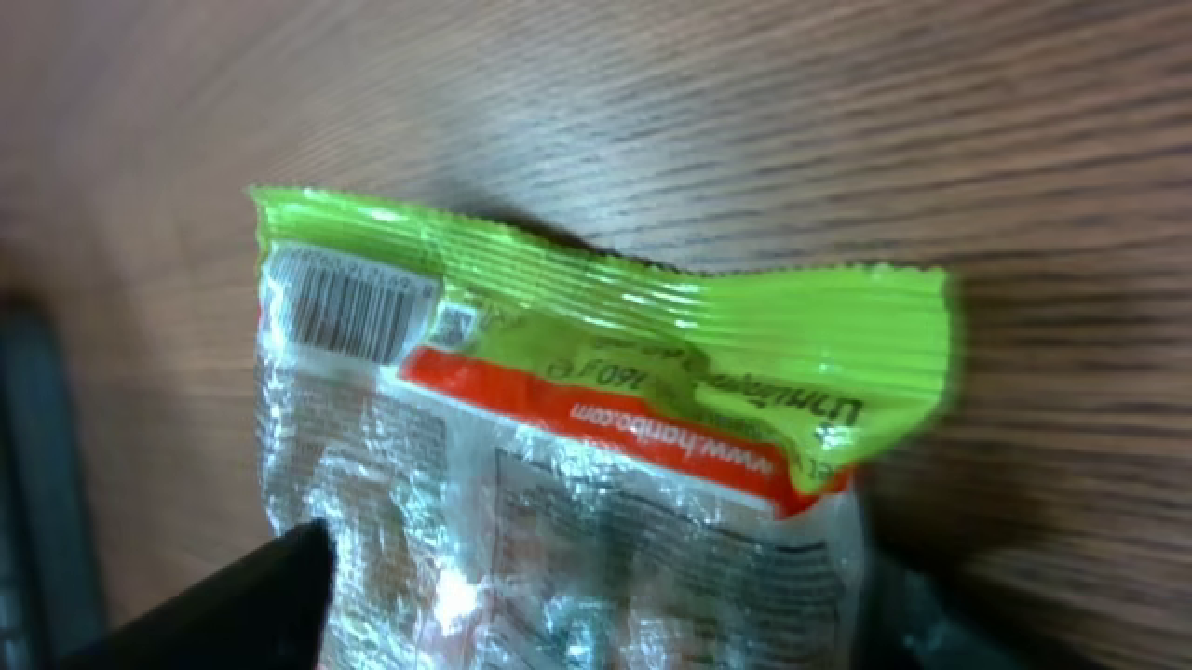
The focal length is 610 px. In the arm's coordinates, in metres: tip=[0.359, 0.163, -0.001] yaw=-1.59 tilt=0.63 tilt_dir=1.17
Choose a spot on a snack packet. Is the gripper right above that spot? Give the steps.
Snack packet: at (568, 427)
Spot straight below the gripper: (589, 554)
Error right in the picture ≈ -0.001 m
Error up in the picture ≈ 0.021 m
Picture right, in the arm's axes = (cos(yaw), sin(yaw)) = (cos(-1.59), sin(-1.59)) = (-0.019, -1.000)
Picture up, in the arm's axes = (-sin(yaw), cos(yaw)) = (1.000, -0.019)
Move = error right · picture right + error up · picture up = -0.001 · (-0.019, -1.000) + 0.021 · (1.000, -0.019) = (0.021, 0.001) m
Goal = tip + move = (0.359, 0.163) + (0.021, 0.001) = (0.380, 0.164) m
Distance to move = √(0.021² + 0.001²) = 0.021 m
Lined up (within 0.02 m)? 0.021 ≥ 0.02, so no
